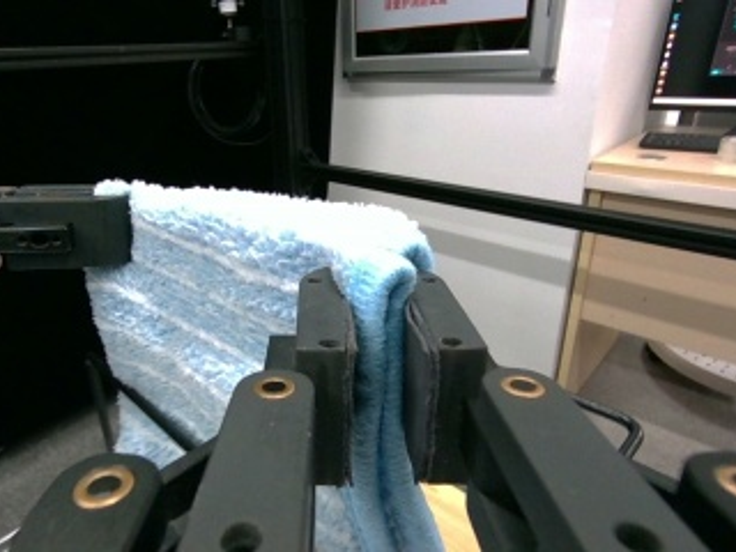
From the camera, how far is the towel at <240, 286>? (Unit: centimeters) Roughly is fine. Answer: 14
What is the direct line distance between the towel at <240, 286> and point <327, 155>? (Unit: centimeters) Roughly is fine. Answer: 133
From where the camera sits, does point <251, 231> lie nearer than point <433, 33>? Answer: Yes.
